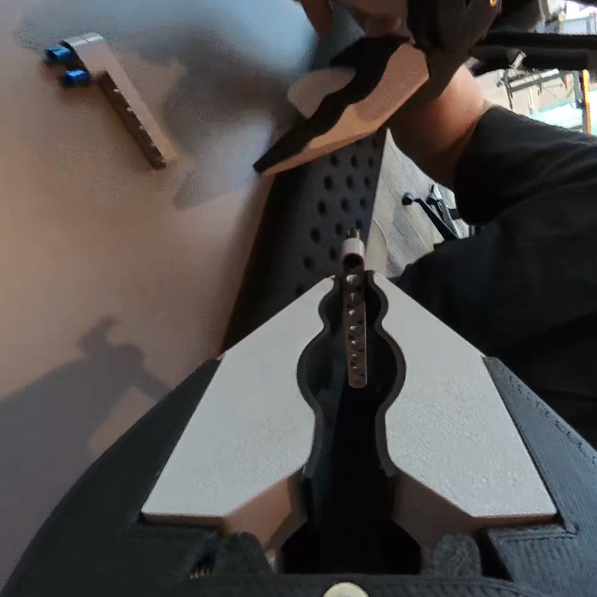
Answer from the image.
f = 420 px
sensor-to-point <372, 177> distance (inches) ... 13.9
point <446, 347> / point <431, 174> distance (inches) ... 17.6
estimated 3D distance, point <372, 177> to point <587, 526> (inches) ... 12.9
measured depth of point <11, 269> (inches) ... 6.4
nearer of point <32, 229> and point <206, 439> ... point <206, 439>
